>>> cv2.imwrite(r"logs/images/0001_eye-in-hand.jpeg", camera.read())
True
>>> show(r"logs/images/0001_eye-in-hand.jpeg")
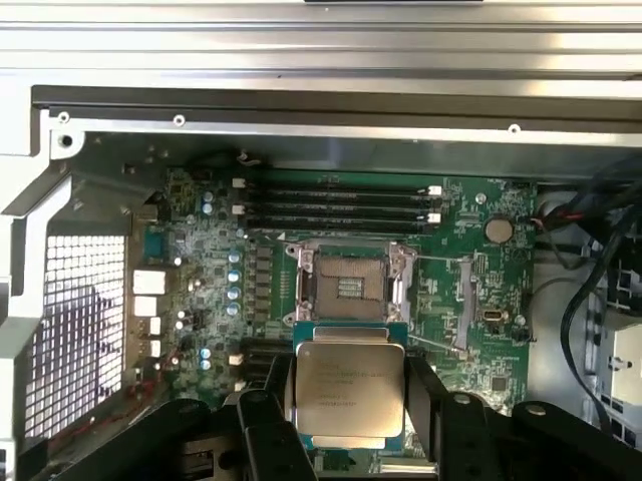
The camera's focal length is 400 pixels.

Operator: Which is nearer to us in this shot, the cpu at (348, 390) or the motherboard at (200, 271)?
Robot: Between the cpu at (348, 390) and the motherboard at (200, 271), the one that comes first in depth is the cpu.
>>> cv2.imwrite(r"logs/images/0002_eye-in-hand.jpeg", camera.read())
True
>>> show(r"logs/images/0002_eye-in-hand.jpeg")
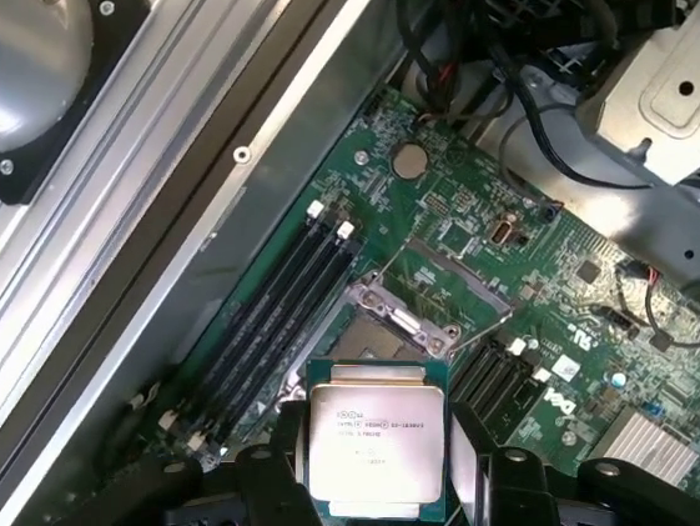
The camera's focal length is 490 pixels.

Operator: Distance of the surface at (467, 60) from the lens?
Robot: From the lens, the surface at (467, 60) is about 298 millimetres away.
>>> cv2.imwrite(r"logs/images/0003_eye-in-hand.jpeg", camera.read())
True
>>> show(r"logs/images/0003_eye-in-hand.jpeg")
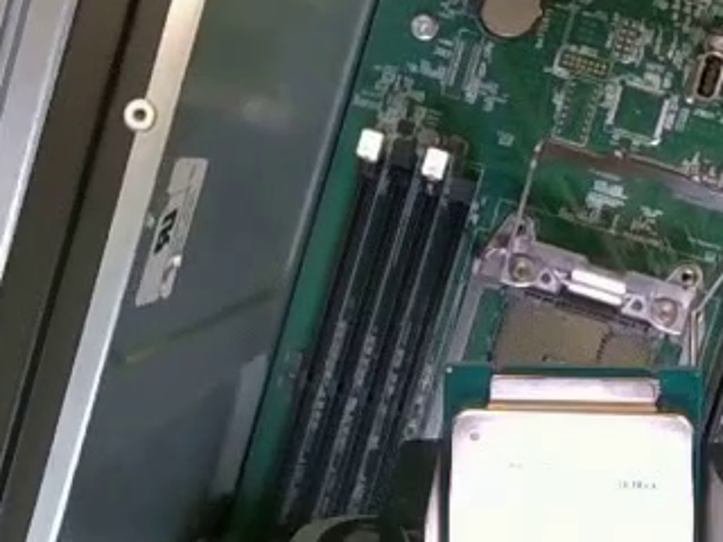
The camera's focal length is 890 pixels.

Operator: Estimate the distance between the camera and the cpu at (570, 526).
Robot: The range from the camera to the cpu at (570, 526) is 138 millimetres.
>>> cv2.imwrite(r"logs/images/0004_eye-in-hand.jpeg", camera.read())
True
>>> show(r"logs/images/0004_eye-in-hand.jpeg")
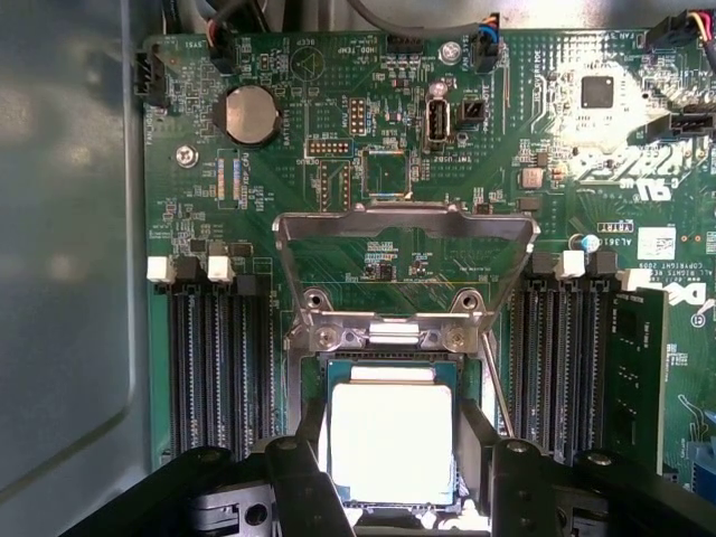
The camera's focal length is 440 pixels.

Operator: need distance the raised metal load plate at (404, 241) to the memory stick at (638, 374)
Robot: The memory stick at (638, 374) lies at a distance from the raised metal load plate at (404, 241) of about 87 millimetres.
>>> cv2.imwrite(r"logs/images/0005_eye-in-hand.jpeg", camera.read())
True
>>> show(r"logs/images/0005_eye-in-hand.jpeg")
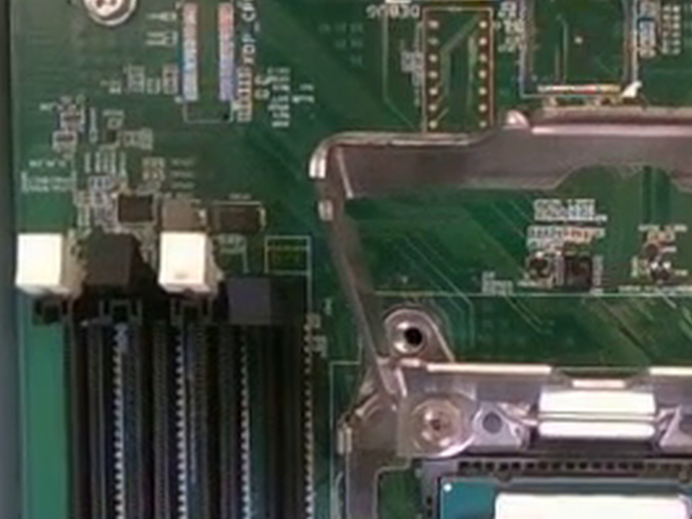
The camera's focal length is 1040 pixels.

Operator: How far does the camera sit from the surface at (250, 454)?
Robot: The camera sees the surface at (250, 454) at a depth of 166 millimetres.
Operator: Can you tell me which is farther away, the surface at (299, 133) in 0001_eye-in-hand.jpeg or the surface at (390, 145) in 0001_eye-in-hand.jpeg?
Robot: Of the surface at (299, 133) in 0001_eye-in-hand.jpeg and the surface at (390, 145) in 0001_eye-in-hand.jpeg, the more distant from the viewpoint is the surface at (390, 145) in 0001_eye-in-hand.jpeg.
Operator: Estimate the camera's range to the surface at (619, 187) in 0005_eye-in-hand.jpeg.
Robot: The surface at (619, 187) in 0005_eye-in-hand.jpeg sits 155 millimetres from the camera.
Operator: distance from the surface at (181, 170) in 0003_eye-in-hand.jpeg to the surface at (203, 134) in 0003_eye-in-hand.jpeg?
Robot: A straight line from the surface at (181, 170) in 0003_eye-in-hand.jpeg to the surface at (203, 134) in 0003_eye-in-hand.jpeg would be 10 millimetres long.
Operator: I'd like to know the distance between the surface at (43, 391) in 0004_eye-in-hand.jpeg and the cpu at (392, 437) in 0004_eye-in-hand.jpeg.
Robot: Straight-line distance, the surface at (43, 391) in 0004_eye-in-hand.jpeg to the cpu at (392, 437) in 0004_eye-in-hand.jpeg: 108 millimetres.
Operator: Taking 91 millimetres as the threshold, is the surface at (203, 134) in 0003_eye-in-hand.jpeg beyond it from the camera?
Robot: yes
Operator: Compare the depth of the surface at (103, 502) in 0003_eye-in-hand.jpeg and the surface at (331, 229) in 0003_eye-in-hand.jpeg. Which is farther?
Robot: Of the two, the surface at (103, 502) in 0003_eye-in-hand.jpeg and the surface at (331, 229) in 0003_eye-in-hand.jpeg, the farther is the surface at (331, 229) in 0003_eye-in-hand.jpeg.
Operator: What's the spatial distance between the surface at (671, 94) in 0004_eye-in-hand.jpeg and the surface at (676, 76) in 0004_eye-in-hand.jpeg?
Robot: The actual distance between the surface at (671, 94) in 0004_eye-in-hand.jpeg and the surface at (676, 76) in 0004_eye-in-hand.jpeg is close to 6 millimetres.
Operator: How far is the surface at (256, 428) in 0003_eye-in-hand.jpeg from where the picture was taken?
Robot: Relative to the camera, the surface at (256, 428) in 0003_eye-in-hand.jpeg sits at a depth of 309 millimetres.
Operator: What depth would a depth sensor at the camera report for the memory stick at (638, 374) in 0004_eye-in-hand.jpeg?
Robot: The distance from the camera to the memory stick at (638, 374) in 0004_eye-in-hand.jpeg is 137 millimetres.
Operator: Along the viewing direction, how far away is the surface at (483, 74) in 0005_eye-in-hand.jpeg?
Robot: Along the camera's viewing axis, the surface at (483, 74) in 0005_eye-in-hand.jpeg is 158 millimetres out.
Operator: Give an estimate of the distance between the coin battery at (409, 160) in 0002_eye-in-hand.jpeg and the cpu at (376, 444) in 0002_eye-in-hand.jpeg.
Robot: The estimated distance from the cpu at (376, 444) in 0002_eye-in-hand.jpeg to the coin battery at (409, 160) in 0002_eye-in-hand.jpeg is 185 millimetres.
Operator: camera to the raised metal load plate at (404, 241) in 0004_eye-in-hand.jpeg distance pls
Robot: The range from the camera to the raised metal load plate at (404, 241) in 0004_eye-in-hand.jpeg is 160 millimetres.
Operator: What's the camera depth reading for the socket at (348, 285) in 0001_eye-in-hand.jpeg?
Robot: The socket at (348, 285) in 0001_eye-in-hand.jpeg sits 310 millimetres from the camera.
